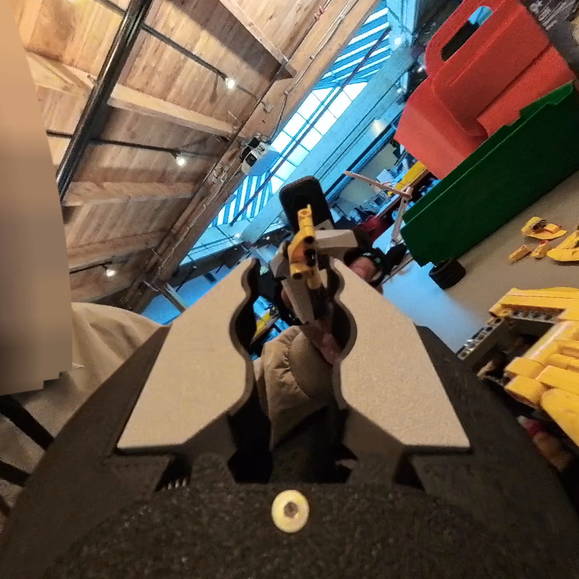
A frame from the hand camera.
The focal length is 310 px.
The spot at pixel (354, 321) further away than the spot at pixel (211, 63)? Answer in JSON.
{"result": false}

Calculate the distance from the spot at pixel (196, 142) to the spot at pixel (279, 80). I need it in meters. Answer in JSON.
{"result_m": 1.61}

Taking depth into account, what's the distance between the spot at pixel (354, 321) and the spot at pixel (211, 63)? I need it in meters. Answer in JSON.
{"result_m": 4.70}

If you measured straight from the spot at pixel (423, 183) to the spot at pixel (492, 86) with a ruler, what would you get? I need it in meters. Answer in JSON.
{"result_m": 2.59}

the depth at the spot at pixel (414, 383)? I need it in meters. Answer in JSON.
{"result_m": 0.07}

Has the spot at pixel (492, 86) got more than 0.3 meters of space between it and the camera? Answer in JSON.
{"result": true}

